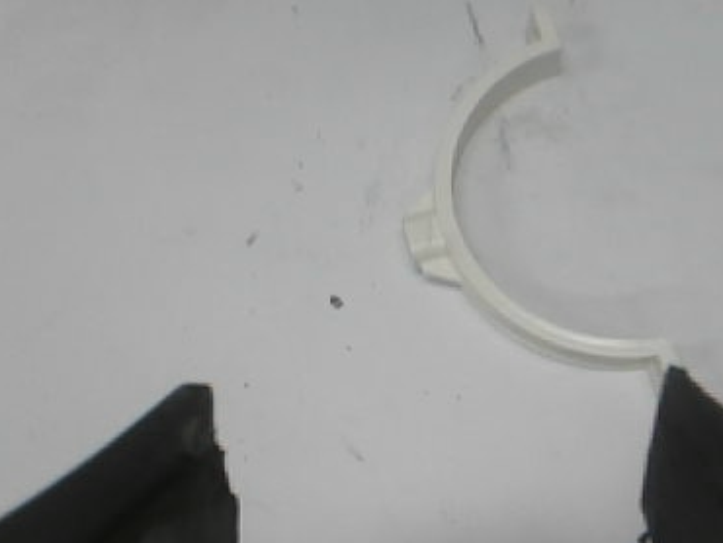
<question>If you measured from the camera, would the surface at x=679, y=206 or the surface at x=65, y=542 be closer? Answer in a sentence.</question>
<answer>In this photo, of the surface at x=679, y=206 and the surface at x=65, y=542, the one closer to the camera is the surface at x=65, y=542.</answer>
<question>Work out how far the surface at x=639, y=112 is from the camera's viewpoint. Answer in a sentence.</question>
<answer>Judging by eye, the surface at x=639, y=112 is 34.2 cm from the camera.</answer>
<question>Give the depth of the surface at x=356, y=497 relative to the camera. Answer in a sentence.</question>
<answer>From the viewpoint of this photo, the surface at x=356, y=497 is 30.6 cm away.</answer>
<question>For this image, determine the depth of the surface at x=305, y=520. Answer in a sentence.</question>
<answer>Judging by eye, the surface at x=305, y=520 is 30.5 cm from the camera.</answer>
<question>Checking: how far is the surface at x=194, y=428 from my camera right now? Answer in a sentence.</question>
<answer>The distance from the camera to the surface at x=194, y=428 is 11.1 cm.</answer>
<question>Distance of the surface at x=0, y=501 from camera < 70 cm? Write 1 for yes and 0 for no.</question>
<answer>1</answer>
